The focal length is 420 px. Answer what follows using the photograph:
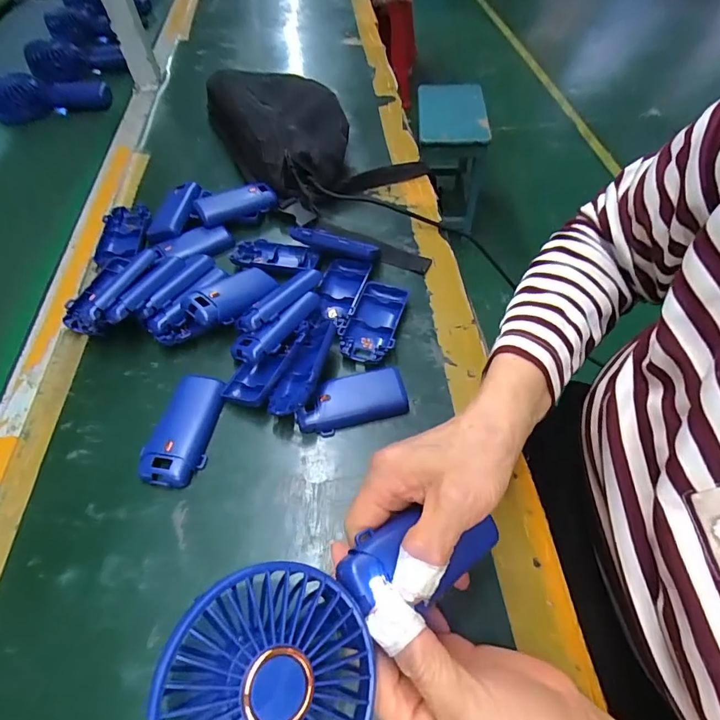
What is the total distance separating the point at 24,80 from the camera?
706mm

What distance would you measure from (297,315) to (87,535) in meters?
0.233

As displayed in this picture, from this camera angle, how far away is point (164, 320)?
1.285ft

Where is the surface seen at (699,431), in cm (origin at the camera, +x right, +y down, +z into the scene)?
(15.6, 3.3, 19.4)

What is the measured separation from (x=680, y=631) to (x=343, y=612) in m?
0.149

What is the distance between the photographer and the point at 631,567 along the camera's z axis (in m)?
0.235

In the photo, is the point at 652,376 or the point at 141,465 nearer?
the point at 652,376

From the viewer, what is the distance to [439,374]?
0.381m

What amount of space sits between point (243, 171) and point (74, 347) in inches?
12.14

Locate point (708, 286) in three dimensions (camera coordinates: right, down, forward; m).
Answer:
(0.169, -0.035, 0.205)

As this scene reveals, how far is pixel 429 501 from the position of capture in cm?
20.6

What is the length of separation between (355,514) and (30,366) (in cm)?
35.4

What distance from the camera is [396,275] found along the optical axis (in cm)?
45.2

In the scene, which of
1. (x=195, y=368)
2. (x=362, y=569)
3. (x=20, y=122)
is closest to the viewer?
(x=362, y=569)

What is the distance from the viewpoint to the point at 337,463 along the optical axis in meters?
0.332

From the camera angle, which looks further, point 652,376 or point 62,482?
point 62,482

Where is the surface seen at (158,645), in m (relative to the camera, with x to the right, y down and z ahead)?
(-0.127, 0.180, 0.267)

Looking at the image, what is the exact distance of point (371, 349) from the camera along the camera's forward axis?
1.285 feet

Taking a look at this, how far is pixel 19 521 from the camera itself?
30.7 centimetres

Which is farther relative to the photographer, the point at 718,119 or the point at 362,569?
the point at 718,119

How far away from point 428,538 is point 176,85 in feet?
2.877

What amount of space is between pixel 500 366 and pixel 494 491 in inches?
3.15

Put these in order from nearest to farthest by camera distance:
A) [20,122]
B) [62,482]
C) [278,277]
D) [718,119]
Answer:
[718,119] → [62,482] → [278,277] → [20,122]
